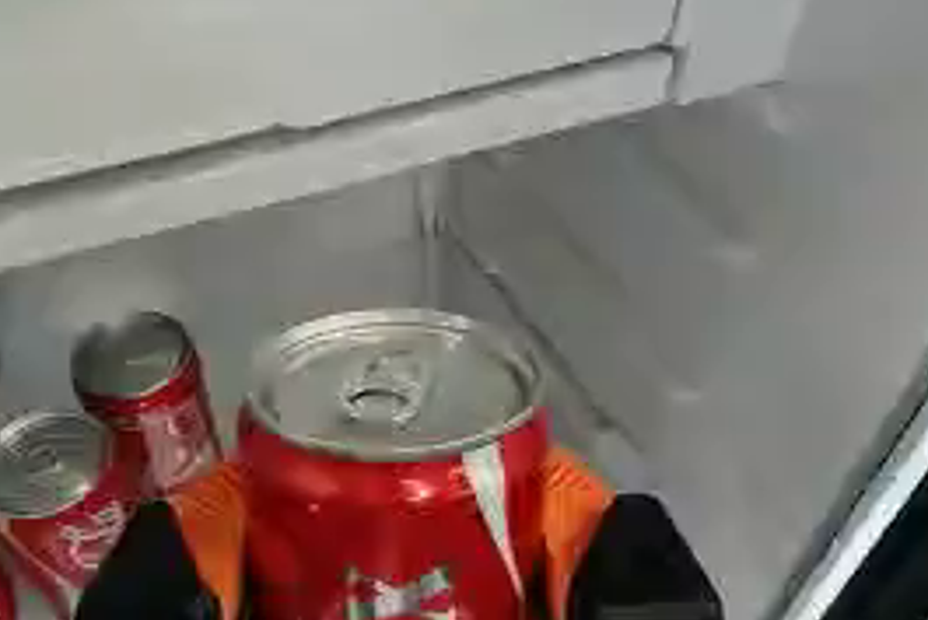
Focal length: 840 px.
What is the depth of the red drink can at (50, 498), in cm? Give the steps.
Actual size ≈ 6.6 cm
Opposite edges: (11, 566), (96, 421)
Apparent size = √((96 - 11)² + (566 - 421)²) = 168 px
Distance from the camera = focal length · actual size / apparent size = 840 · 6.6 / 168 = 33.0 cm
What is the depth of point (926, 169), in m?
0.25
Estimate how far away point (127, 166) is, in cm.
21.7
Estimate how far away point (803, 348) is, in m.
0.32
